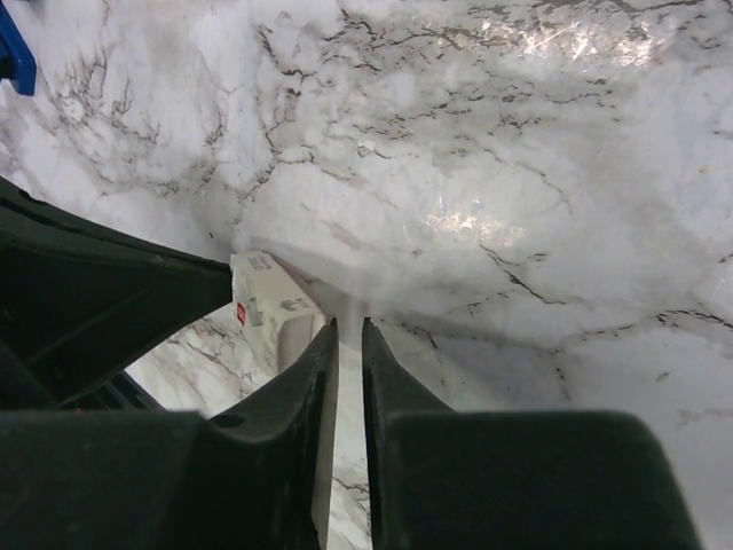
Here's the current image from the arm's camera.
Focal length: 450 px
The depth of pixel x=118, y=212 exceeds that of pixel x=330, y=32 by 13.5 centimetres.
